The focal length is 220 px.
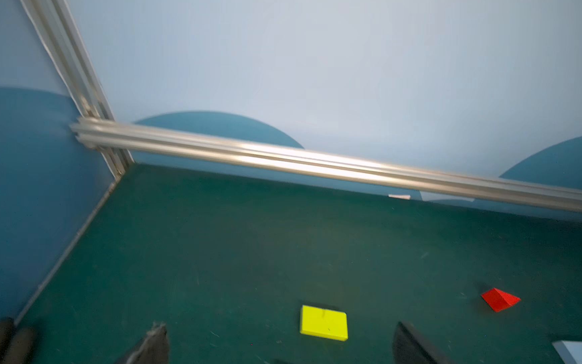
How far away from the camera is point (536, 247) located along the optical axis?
43.7 centimetres

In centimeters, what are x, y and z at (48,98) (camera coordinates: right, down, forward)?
(-34.0, -11.0, 30.5)

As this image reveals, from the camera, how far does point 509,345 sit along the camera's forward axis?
31.2cm

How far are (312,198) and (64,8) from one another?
17.48 inches

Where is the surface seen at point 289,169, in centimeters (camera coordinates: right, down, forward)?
(-0.3, -1.9, 39.6)

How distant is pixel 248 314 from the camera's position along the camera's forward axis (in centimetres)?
28.5

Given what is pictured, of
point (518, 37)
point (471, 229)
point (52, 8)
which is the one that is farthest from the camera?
point (471, 229)

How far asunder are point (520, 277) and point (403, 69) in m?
0.379

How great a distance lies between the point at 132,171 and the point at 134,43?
0.209 meters

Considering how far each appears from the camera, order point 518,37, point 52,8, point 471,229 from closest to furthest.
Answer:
point 52,8
point 518,37
point 471,229

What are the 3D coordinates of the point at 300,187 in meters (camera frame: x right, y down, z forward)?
(0.018, 0.011, 0.454)

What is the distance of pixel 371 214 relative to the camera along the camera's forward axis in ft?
1.414

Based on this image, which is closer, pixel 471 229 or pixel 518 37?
pixel 518 37

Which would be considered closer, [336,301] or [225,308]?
[225,308]

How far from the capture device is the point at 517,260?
41.1 cm

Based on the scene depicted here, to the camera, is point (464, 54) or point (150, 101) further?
point (150, 101)

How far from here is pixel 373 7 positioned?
0.983 feet

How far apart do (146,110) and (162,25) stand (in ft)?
0.459

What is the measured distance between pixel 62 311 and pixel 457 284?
55.2cm

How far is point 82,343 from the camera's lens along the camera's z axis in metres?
0.241

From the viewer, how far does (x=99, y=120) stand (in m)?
0.365

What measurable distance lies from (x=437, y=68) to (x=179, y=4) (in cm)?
37.1

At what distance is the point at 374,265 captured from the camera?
360 millimetres
